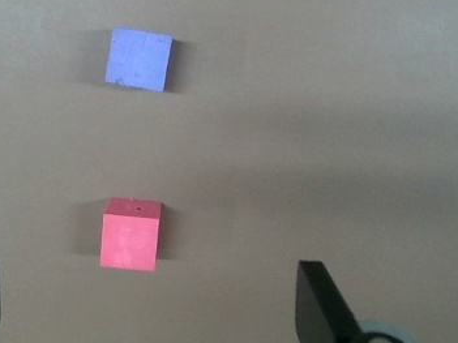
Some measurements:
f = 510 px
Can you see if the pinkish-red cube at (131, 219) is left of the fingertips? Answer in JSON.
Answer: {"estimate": true}
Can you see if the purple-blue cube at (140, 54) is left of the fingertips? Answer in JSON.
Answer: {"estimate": true}
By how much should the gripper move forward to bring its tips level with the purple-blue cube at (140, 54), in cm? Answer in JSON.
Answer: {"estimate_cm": 36.7}
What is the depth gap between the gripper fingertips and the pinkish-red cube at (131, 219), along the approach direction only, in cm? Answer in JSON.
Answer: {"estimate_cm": 36.7}
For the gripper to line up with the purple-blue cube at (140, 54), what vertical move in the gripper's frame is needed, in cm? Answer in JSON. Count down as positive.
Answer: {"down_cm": -7.6}
